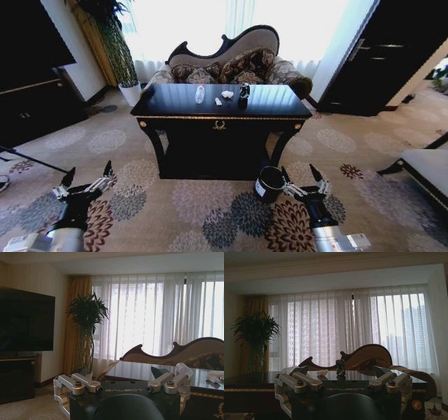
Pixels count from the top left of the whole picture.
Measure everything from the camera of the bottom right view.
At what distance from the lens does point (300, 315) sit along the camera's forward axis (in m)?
3.08

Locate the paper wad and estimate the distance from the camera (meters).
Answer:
[322,372], 0.863 meters

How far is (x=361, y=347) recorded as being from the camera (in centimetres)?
229.1

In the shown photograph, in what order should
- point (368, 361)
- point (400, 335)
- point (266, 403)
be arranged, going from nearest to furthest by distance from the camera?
1. point (266, 403)
2. point (368, 361)
3. point (400, 335)

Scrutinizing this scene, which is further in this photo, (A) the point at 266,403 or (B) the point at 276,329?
(B) the point at 276,329

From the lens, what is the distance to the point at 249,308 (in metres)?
3.05

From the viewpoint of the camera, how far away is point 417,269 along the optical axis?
216.7 cm

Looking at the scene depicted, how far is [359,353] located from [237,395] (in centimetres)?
178.9

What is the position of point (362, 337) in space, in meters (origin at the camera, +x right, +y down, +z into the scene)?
(0.605, 0.009, 2.917)

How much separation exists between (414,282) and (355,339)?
1.57 meters

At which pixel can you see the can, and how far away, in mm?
(340, 368), 853 mm

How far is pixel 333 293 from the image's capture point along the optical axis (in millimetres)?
3071

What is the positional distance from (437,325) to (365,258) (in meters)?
1.58

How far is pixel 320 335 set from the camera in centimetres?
297.9

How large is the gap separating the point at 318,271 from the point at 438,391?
3128 mm

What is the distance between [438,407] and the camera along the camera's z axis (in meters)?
2.19

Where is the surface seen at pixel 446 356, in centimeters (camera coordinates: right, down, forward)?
(168.9, 30.3, 204.0)

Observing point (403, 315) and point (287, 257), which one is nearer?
point (287, 257)

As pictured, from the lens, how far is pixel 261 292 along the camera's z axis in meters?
2.85
